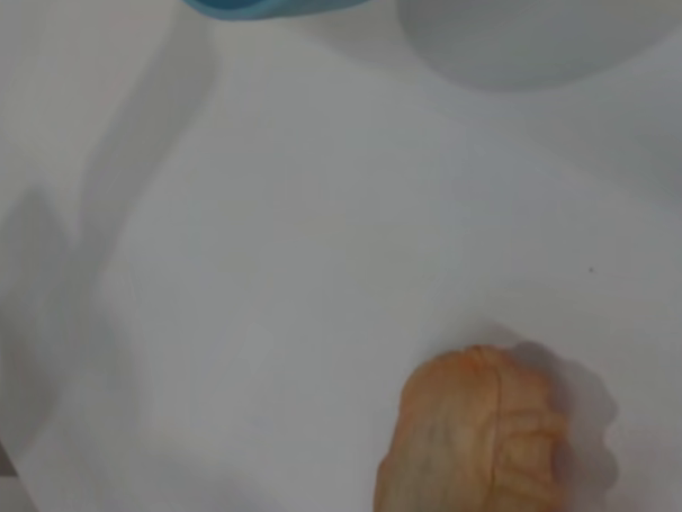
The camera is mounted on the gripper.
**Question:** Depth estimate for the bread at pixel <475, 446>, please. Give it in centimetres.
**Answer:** 19 centimetres

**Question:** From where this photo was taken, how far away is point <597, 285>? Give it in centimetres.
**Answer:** 23 centimetres

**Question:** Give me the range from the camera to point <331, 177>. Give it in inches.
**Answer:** 12 inches

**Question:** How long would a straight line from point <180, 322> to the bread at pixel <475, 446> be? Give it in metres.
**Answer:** 0.18 metres

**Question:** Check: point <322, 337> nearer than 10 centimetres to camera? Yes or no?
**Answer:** No

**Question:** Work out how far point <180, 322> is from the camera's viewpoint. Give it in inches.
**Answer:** 13 inches

